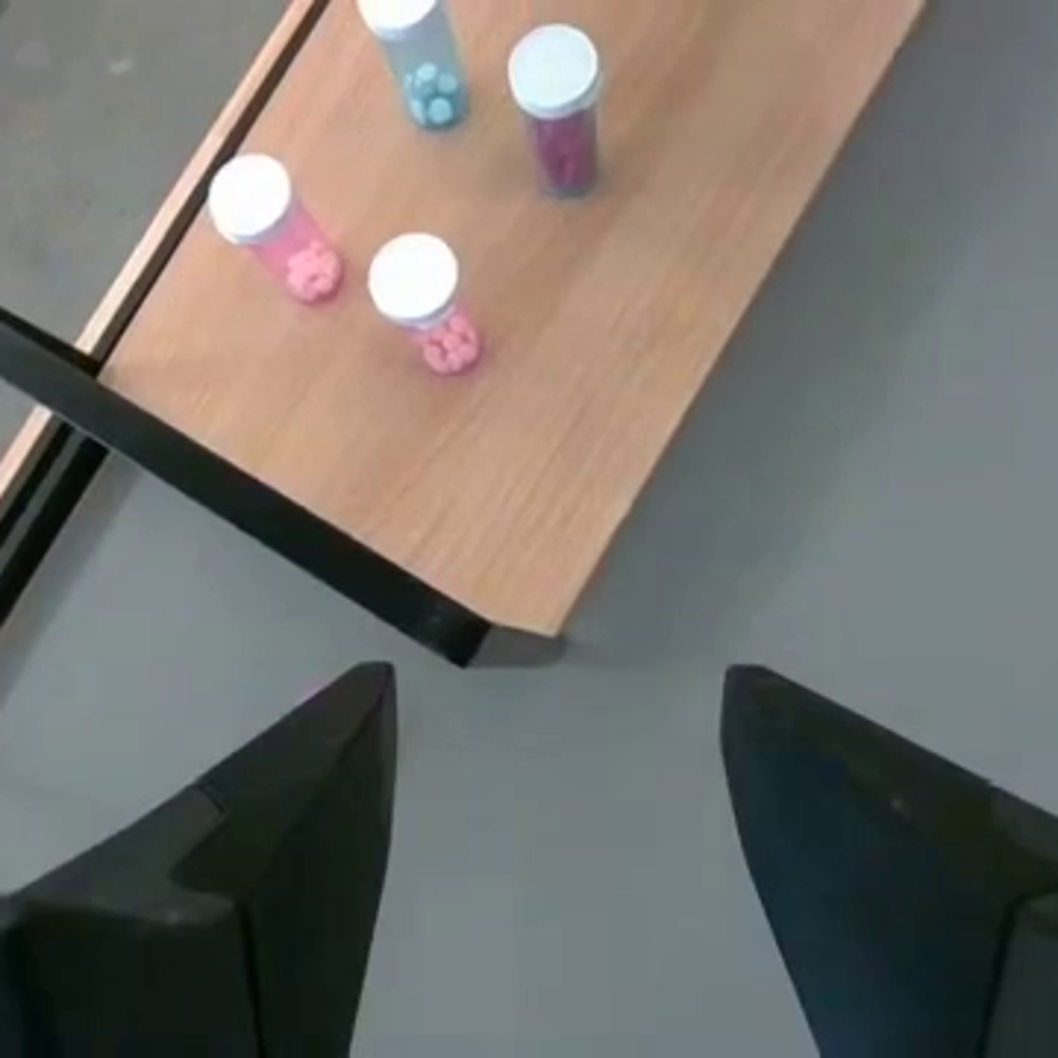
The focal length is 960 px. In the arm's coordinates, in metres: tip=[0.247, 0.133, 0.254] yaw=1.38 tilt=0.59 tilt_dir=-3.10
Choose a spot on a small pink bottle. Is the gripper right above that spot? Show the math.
Small pink bottle: pixel (263, 218)
Going straight down, the gripper lands at: (614, 741)
Offset right in the picture ≈ -0.097 m
Offset up in the picture ≈ 0.154 m
Picture right, in the arm's axes = (cos(yaw), sin(yaw)) = (cos(1.38), sin(1.38)) = (0.190, 0.982)
Picture up, in the arm's axes = (-sin(yaw), cos(yaw)) = (-0.982, 0.190)
Move = offset right · picture right + offset up · picture up = -0.097 · (0.190, 0.982) + 0.154 · (-0.982, 0.190) = (-0.170, -0.066) m
Target = tip + move = (0.247, 0.133) + (-0.170, -0.066) = (0.077, 0.067) m
Length of the move = √((-0.170)² + (-0.066)²) = 0.182 m
Lined up (within 0.02 m)? 0.182 ≥ 0.02, so no
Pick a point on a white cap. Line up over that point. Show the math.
White cap: pixel (556, 54)
Going straight down, the gripper lands at: (614, 741)
Offset right in the picture ≈ -0.006 m
Offset up in the picture ≈ 0.196 m
Picture right, in the arm's axes = (cos(yaw), sin(yaw)) = (cos(1.38), sin(1.38)) = (0.190, 0.982)
Picture up, in the arm's axes = (-sin(yaw), cos(yaw)) = (-0.982, 0.190)
Move = offset right · picture right + offset up · picture up = -0.006 · (0.190, 0.982) + 0.196 · (-0.982, 0.190) = (-0.194, 0.031) m
Target = tip + move = (0.247, 0.133) + (-0.194, 0.031) = (0.053, 0.164) m
Length of the move = √((-0.194)² + 0.031²) = 0.196 m
Lined up to begin with (within 0.02 m)? 0.196 ≥ 0.02, so no
